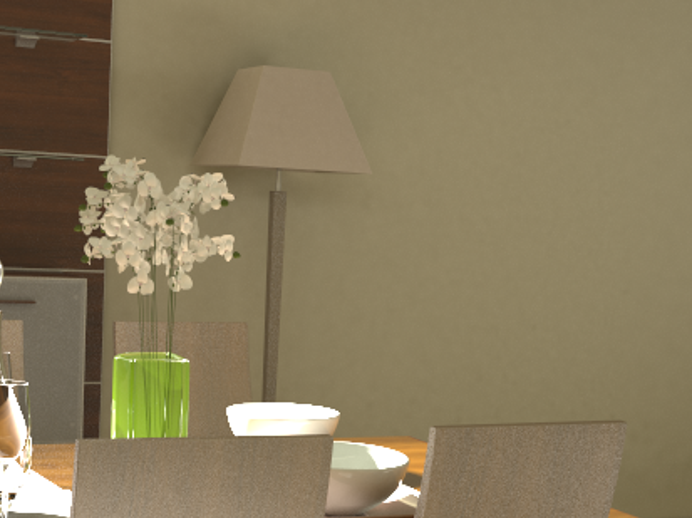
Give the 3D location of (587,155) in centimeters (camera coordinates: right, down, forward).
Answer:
(101, -43, 628)

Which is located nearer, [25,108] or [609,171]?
[25,108]

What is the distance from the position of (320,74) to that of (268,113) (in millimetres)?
263

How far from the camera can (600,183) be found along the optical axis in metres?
6.31

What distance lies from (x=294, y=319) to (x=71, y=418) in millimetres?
1084

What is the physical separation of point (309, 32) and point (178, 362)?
323cm

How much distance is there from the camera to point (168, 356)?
9.00 feet

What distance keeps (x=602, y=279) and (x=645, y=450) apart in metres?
0.81

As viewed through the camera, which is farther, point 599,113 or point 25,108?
point 599,113

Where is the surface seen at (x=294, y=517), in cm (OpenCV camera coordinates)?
(-7, 36, 202)

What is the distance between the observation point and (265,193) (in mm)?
5678

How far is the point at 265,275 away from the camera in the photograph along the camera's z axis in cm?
569

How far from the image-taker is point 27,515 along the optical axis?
243 centimetres

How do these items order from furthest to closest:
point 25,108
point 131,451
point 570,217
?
point 570,217
point 25,108
point 131,451

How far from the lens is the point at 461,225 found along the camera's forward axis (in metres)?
6.04

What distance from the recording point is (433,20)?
593cm

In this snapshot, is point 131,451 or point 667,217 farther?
point 667,217

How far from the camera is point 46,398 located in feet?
16.3

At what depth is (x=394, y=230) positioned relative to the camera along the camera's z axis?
5.91m

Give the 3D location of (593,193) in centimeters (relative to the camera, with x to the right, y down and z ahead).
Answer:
(105, -27, 630)

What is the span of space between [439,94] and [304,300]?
3.25ft

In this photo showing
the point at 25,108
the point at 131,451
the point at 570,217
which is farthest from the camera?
the point at 570,217

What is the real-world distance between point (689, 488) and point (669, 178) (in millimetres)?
1394
